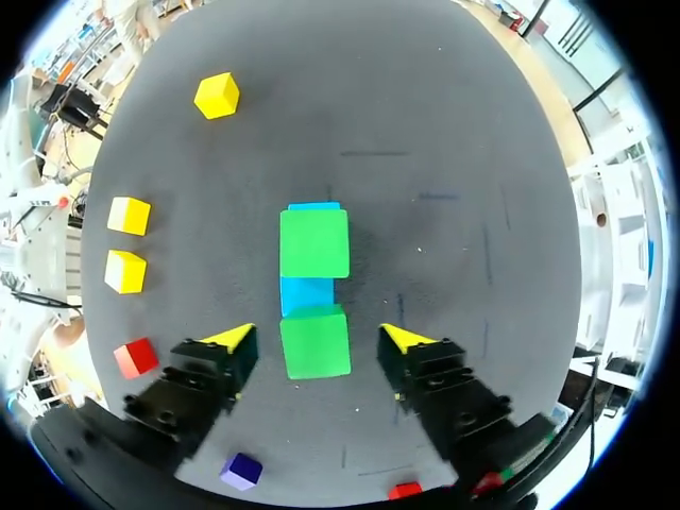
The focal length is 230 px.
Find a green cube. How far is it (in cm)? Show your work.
Location: (315, 234)
Edge pixels: (281, 243), (349, 243)
Size in pixels = 349 - 281 = 68 px
True size ≈ 3.0 cm
Depth = focal length · true size / size in pixels = 230 · 3.0 / 68 = 10.1 cm
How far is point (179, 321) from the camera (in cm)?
15.3
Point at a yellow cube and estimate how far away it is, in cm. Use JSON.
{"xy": [216, 100], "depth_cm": 14.6}
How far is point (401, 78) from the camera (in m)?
0.168
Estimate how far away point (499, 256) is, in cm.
14.9
